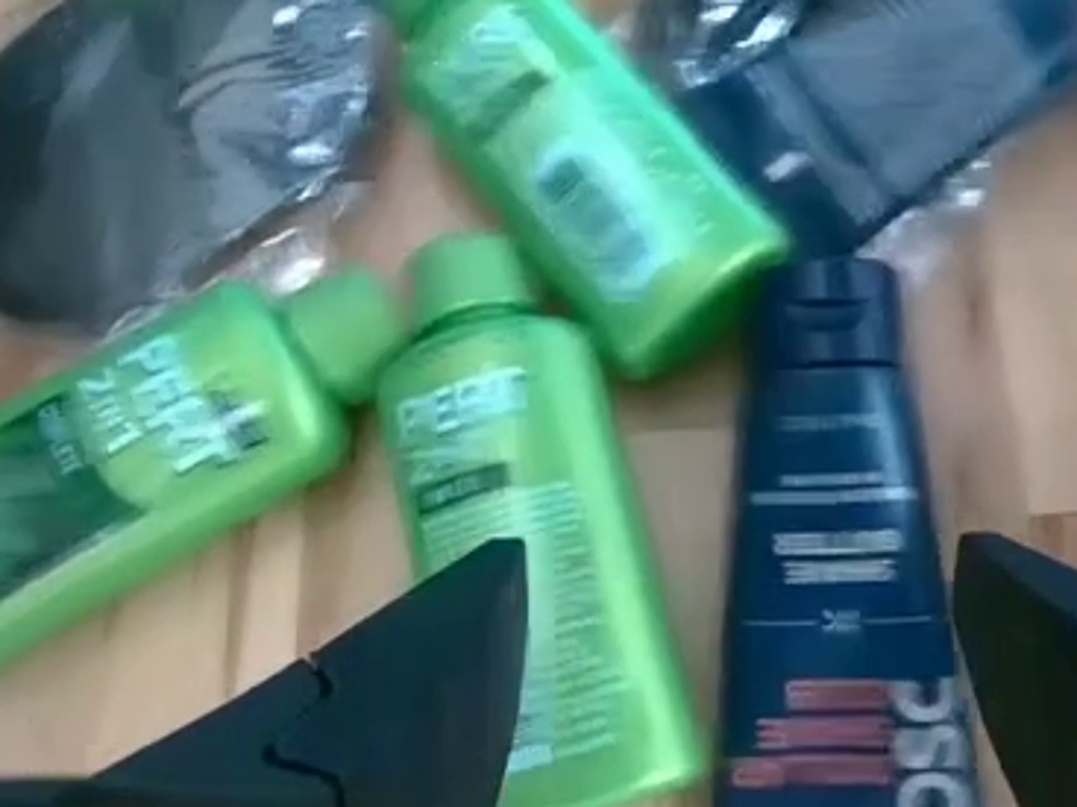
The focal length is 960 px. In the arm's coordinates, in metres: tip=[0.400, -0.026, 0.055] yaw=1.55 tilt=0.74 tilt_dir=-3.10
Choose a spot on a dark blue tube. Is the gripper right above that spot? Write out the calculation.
Dark blue tube: pixel (840, 567)
Going straight down, the gripper lands at: (751, 630)
Error right in the picture ≈ 0.014 m
Error up in the picture ≈ 0.009 m
Picture right, in the arm's axes = (cos(yaw), sin(yaw)) = (cos(1.55), sin(1.55)) = (0.021, 1.000)
Picture up, in the arm's axes = (-sin(yaw), cos(yaw)) = (-1.000, 0.021)
Move = error right · picture right + error up · picture up = 0.014 · (0.021, 1.000) + 0.009 · (-1.000, 0.021) = (-0.009, 0.014) m
Goal = tip + move = (0.400, -0.026) + (-0.009, 0.014) = (0.391, -0.012) m
Length of the move = √((-0.009)² + 0.014²) = 0.017 m
Lined up (within 0.02 m)? 0.017 < 0.02, so yes
